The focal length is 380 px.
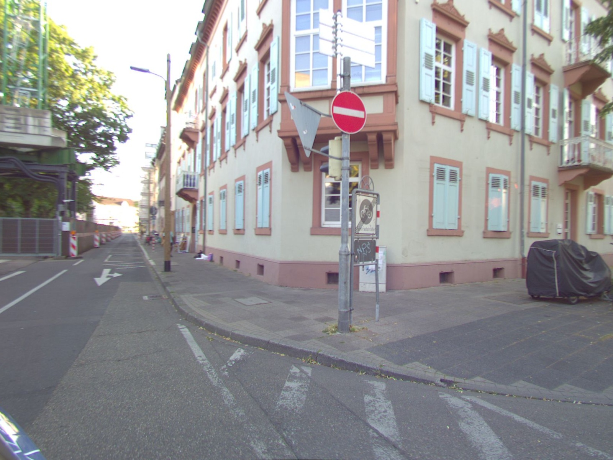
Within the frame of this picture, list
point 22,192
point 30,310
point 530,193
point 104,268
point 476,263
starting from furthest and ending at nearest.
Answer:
point 22,192 → point 104,268 → point 530,193 → point 476,263 → point 30,310

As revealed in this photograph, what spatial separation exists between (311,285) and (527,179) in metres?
7.96

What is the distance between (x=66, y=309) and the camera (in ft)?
23.8

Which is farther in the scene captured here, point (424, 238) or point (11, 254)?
point (11, 254)

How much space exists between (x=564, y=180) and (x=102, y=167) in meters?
46.8

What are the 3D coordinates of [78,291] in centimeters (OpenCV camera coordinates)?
(-580, 151, 969)

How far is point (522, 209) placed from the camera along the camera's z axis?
11.8m

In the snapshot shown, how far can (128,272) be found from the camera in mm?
14423

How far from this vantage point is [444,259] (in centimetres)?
982

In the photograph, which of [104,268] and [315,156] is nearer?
[315,156]

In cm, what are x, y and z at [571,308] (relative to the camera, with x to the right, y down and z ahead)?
(502, 145, 728)

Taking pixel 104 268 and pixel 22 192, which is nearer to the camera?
pixel 104 268

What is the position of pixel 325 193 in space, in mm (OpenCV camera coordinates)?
(482, -892, 9621)

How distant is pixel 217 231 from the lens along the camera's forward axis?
16.8m

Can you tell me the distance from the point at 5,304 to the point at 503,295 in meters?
10.4

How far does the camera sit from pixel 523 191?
38.9ft

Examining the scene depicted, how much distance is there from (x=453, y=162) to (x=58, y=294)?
10264 mm

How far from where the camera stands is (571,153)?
13188 mm

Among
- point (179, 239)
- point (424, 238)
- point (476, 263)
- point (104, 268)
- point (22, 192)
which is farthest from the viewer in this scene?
point (22, 192)

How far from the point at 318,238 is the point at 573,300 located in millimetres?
5421

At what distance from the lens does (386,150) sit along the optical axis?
28.2ft

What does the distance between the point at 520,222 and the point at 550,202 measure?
6.97ft

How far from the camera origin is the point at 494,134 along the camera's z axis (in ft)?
36.5
